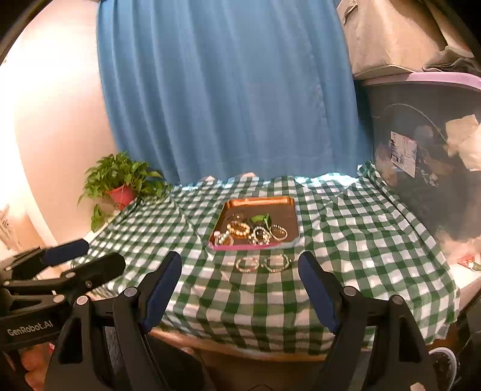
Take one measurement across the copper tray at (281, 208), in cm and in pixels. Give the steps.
Physical size ≈ 25.4 cm
Edge pixels: (215, 226), (297, 221)
Size in pixels = √((297 - 215)² + (226 - 221)²) = 82 px
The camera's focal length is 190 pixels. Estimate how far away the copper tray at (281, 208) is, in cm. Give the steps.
Depth = focal length · physical size / size in pixels = 190 · 25.4 / 82 = 58.9 cm
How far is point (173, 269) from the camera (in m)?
0.102
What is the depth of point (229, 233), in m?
0.535
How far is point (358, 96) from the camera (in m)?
0.528
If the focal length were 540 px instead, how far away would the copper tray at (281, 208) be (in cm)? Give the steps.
Depth = focal length · physical size / size in pixels = 540 · 25.4 / 82 = 167.3 cm
